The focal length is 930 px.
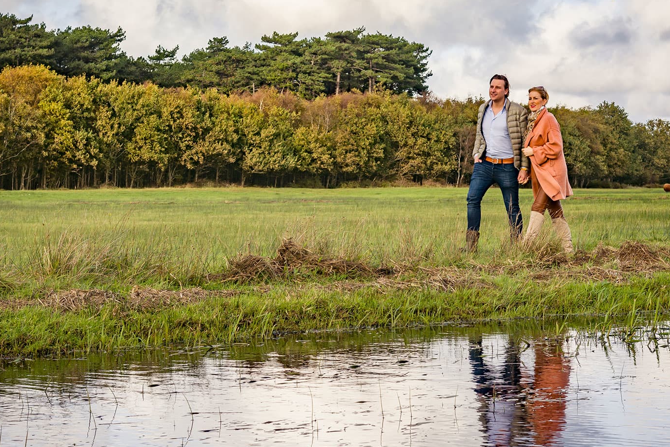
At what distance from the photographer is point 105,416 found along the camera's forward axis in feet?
18.9

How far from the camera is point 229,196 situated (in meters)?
57.9

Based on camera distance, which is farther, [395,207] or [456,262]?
[395,207]

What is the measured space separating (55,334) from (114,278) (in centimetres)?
319

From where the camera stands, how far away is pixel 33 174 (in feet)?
253

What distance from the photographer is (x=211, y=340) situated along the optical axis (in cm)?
874

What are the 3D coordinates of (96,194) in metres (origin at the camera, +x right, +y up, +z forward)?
(-14.98, 1.84, 58.84)

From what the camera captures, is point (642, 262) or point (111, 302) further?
point (642, 262)

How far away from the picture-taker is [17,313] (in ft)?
29.5

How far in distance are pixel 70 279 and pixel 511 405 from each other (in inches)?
265

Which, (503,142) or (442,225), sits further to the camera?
(442,225)

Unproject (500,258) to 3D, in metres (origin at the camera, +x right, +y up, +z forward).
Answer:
(2.37, -0.50, 13.25)

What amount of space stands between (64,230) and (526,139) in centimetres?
687

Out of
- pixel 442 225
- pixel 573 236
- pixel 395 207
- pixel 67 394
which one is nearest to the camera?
pixel 67 394

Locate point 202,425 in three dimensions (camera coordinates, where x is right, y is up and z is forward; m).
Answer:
(-0.77, -1.18, 5.49)

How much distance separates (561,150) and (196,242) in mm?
6818

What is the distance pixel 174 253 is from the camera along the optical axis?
46.3ft

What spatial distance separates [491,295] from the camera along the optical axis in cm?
1075

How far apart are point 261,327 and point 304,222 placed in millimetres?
5384

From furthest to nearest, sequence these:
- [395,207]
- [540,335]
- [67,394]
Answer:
[395,207]
[540,335]
[67,394]

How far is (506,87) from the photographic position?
1425cm

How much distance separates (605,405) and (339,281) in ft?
20.0

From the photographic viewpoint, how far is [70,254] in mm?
11794
